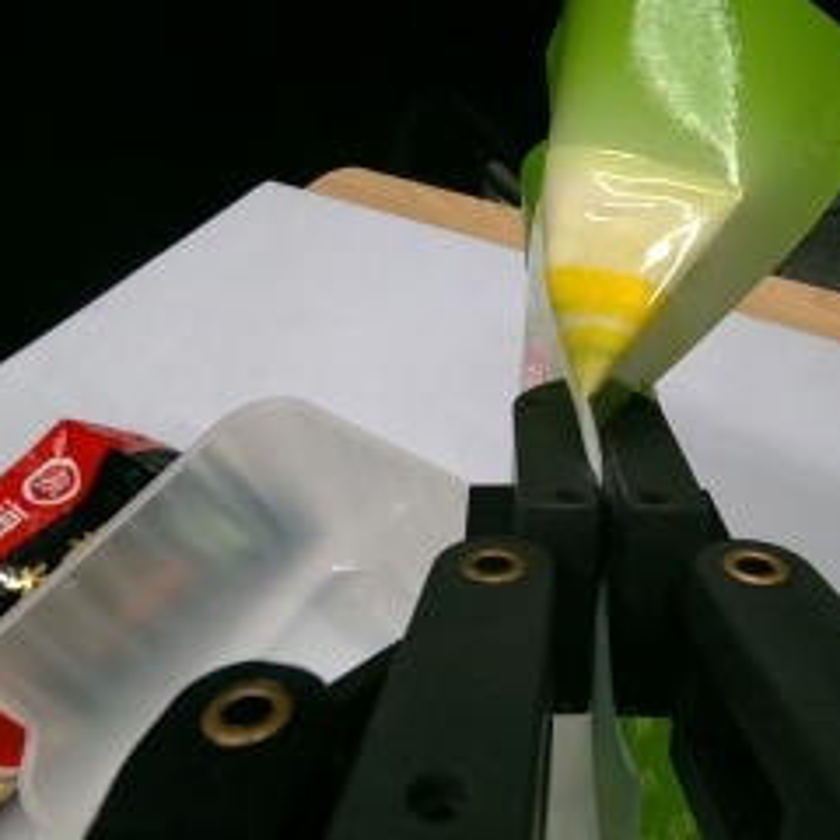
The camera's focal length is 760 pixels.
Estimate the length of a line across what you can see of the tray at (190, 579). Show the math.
True span ≈ 14.8 cm
Edges: (18, 711), (421, 459)
Span in pixels = √((421 - 18)² + (711 - 459)²) = 475 px
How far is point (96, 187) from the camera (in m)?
1.01
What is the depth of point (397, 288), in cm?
45.7
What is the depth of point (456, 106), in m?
1.42
